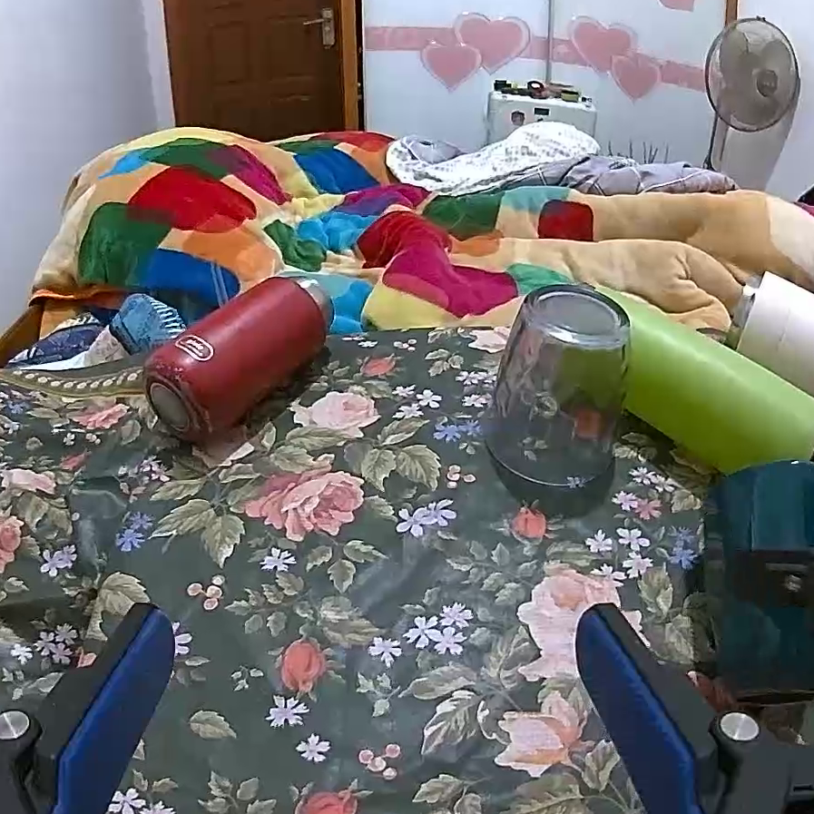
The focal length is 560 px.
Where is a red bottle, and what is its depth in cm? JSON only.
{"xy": [204, 377], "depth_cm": 27.7}
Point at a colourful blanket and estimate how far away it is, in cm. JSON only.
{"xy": [184, 217], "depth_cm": 62.7}
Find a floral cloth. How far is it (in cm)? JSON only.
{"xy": [376, 774], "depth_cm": 17.9}
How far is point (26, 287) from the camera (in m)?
1.436
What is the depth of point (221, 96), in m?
2.203
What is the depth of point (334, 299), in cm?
58.8
